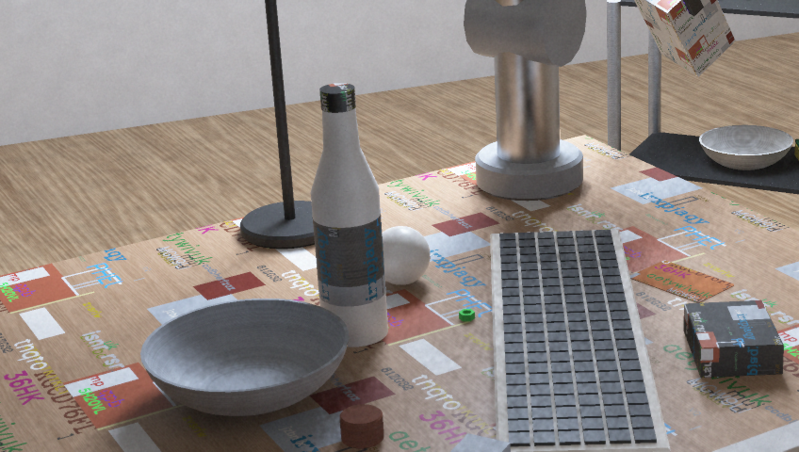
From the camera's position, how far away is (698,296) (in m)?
1.428

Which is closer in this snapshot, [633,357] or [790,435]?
[790,435]

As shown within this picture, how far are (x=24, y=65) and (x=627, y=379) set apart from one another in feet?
10.960

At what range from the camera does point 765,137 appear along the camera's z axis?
94.82 inches

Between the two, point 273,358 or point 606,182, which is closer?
point 273,358

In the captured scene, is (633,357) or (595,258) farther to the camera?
(595,258)

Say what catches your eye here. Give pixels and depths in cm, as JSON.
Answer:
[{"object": "cylinder", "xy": [362, 426], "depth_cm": 119.8}, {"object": "box", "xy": [733, 339], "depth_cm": 128.4}]

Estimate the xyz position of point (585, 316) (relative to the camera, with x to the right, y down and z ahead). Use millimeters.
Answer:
(164, 80, 1364)

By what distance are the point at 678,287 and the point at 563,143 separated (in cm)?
33.7

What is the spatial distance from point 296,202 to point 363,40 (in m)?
2.941

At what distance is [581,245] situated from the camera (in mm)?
1516

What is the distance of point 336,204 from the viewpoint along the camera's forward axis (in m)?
1.322

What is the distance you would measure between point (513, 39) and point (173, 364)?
0.539m

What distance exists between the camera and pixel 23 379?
4.427 ft

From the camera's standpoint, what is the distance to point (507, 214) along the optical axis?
1645 mm

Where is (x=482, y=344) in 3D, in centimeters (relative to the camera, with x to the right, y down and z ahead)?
(7.4, 10.4, 136.4)

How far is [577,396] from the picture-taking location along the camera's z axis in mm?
1236

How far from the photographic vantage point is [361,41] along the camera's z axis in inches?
179.78
